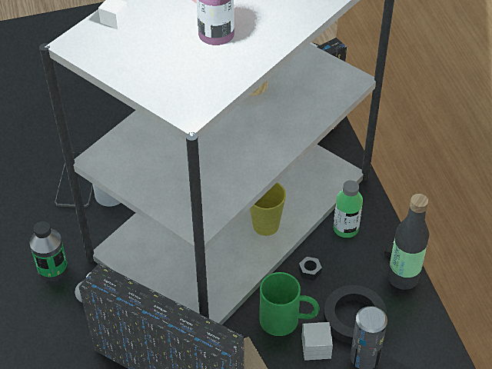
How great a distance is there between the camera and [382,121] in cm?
248.1

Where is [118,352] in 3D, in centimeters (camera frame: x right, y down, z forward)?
(-22.4, 29.6, 165.8)

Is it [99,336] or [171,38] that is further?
[99,336]

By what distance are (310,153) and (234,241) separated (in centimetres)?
28.4

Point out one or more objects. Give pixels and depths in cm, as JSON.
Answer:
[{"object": "block", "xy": [113, 13], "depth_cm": 143.7}, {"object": "box", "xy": [153, 327], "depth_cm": 151.3}]

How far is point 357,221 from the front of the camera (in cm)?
184.6

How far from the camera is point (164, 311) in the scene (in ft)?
4.999

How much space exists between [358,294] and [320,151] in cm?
37.3

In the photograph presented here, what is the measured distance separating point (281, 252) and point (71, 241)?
16.48 inches

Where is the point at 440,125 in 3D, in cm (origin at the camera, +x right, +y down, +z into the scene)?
(43.6, -13.2, 211.5)

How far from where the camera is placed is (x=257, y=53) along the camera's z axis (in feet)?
4.663

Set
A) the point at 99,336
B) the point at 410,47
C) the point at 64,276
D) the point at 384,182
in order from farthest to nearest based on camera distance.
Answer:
the point at 384,182 → the point at 410,47 → the point at 64,276 → the point at 99,336

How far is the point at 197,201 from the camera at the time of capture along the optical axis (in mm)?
1406

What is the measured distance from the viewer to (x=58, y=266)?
178.5 cm

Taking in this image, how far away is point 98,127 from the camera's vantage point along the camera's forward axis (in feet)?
6.823

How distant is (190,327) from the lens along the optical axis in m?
1.505

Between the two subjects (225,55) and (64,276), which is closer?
(225,55)

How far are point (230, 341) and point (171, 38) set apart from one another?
0.482 metres
